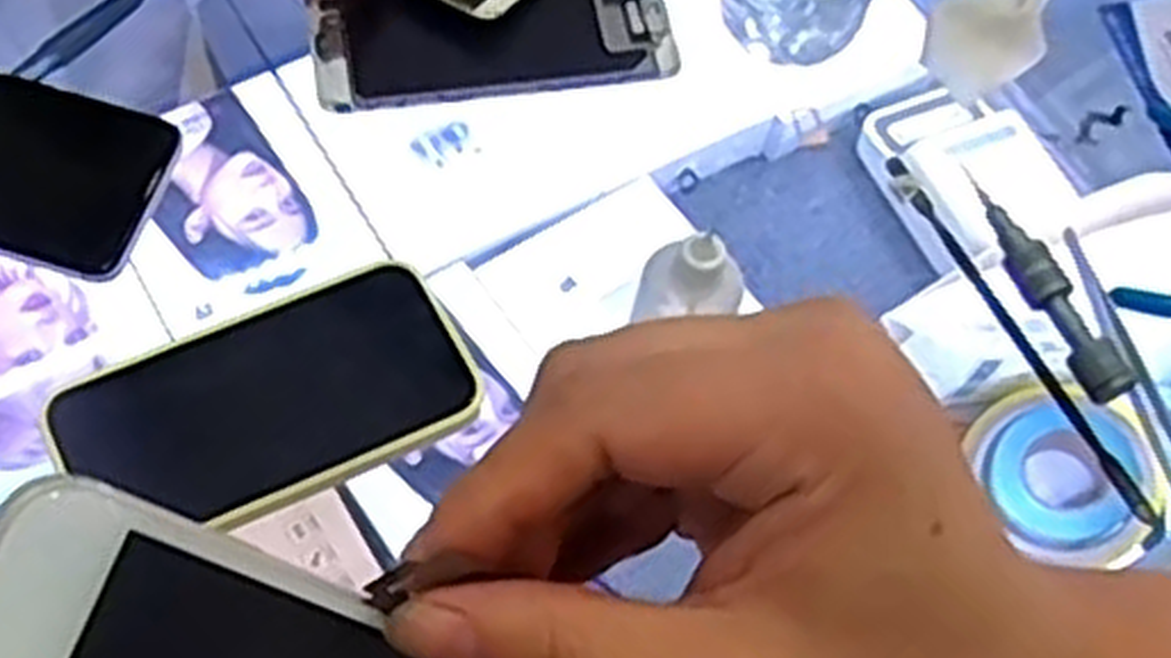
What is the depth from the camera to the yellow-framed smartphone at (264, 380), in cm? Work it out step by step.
Edges: (61, 470), (442, 311)
Actual size across the line of sight ≈ 14.8 cm
Size in the image = √((442 − 61)² + (470 − 311)²) = 413 px
Focal length ≈ 1320 px
Depth = focal length × actual size / size in the image = 1320 × 14.8 / 413 = 47.3 cm
